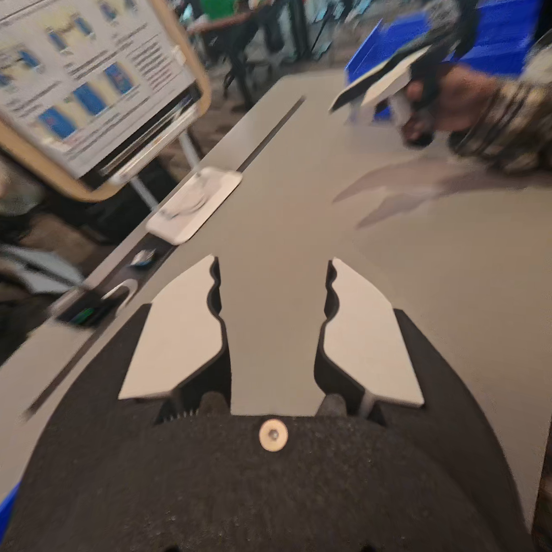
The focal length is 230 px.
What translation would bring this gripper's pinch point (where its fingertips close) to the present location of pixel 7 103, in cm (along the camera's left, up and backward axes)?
(33.3, 20.5, -14.4)

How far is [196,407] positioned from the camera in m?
0.07

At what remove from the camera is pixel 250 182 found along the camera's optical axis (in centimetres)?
53.9

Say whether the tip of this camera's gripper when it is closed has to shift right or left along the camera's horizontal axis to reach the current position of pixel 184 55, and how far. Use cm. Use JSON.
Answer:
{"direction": "left", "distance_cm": 16.4}

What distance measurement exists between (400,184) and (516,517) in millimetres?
452

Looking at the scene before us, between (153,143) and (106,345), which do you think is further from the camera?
(153,143)

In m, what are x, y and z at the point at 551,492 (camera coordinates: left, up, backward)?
(-0.237, -0.186, -0.199)

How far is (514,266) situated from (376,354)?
0.34 m

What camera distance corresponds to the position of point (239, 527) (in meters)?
0.04

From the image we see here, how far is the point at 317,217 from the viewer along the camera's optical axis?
1.388ft

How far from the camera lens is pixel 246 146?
63.1cm

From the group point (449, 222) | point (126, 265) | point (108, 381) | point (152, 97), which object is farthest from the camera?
point (126, 265)

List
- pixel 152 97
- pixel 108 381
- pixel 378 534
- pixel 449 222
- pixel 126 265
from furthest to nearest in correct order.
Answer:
pixel 126 265 → pixel 152 97 → pixel 449 222 → pixel 108 381 → pixel 378 534

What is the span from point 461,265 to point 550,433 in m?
0.18

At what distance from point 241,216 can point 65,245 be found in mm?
2524

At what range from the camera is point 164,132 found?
419 mm

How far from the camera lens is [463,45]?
28.7cm

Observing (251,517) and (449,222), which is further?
(449,222)

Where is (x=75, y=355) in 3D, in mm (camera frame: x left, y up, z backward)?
(370, -147, -428)

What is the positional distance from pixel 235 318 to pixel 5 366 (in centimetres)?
50.6

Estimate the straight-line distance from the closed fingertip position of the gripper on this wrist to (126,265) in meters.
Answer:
0.50

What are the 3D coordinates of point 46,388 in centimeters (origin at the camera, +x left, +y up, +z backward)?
(40.6, -19.9, -40.9)

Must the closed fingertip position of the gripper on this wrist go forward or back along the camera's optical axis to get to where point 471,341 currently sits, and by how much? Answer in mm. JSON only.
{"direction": "forward", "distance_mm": 116}

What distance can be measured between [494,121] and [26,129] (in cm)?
60.7

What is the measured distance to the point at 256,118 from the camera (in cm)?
70.3

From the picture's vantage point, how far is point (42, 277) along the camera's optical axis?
1374 millimetres

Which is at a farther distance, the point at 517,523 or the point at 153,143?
the point at 153,143
